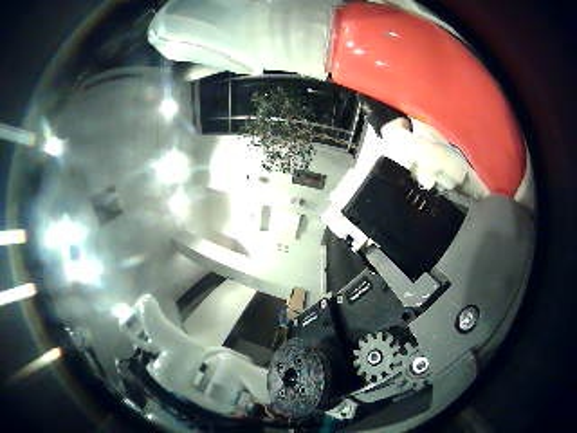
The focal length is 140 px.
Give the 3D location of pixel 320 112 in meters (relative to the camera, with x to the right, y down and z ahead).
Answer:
(0.808, -2.416, 2.778)

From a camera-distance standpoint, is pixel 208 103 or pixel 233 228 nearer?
pixel 208 103

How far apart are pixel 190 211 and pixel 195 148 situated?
1.87 meters

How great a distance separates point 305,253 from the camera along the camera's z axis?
375.0 centimetres

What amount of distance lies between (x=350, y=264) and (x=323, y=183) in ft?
5.88

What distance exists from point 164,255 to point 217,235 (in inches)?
76.26

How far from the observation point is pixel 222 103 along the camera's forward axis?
108.80 inches

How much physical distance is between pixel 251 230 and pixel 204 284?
283.6 centimetres

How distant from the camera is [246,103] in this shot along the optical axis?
9.057 feet

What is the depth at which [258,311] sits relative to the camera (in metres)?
3.90

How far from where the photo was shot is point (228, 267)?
2937 mm

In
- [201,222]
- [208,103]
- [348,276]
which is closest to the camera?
[348,276]

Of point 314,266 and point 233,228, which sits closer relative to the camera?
point 314,266

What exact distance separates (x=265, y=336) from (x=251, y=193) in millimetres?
4201

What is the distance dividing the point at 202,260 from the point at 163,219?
1.52 metres

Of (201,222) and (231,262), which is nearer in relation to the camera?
(231,262)

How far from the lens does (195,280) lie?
419.6cm

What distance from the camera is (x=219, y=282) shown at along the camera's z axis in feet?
14.59

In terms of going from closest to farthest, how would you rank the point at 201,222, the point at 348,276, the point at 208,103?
the point at 348,276 → the point at 208,103 → the point at 201,222

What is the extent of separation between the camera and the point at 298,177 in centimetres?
301.7

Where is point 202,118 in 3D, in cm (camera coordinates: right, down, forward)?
(-235.3, -268.4, 297.3)

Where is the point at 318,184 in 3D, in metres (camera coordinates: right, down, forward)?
(0.715, -0.637, 3.006)

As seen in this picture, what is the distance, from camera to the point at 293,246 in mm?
4048
